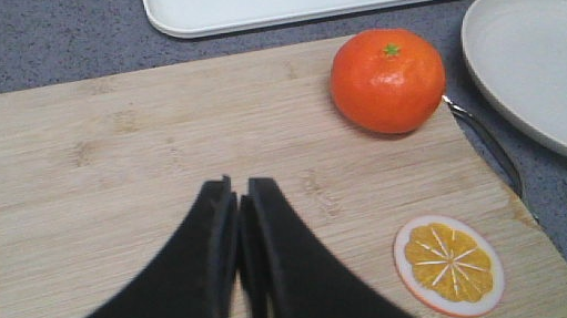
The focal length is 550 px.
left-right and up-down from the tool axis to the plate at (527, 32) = right 24.1 centimetres, down 4.2 centimetres
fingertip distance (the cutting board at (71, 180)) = 22.3 centimetres
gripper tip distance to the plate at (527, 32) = 41.7 centimetres
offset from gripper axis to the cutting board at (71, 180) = left 9.3 centimetres, down 8.8 centimetres
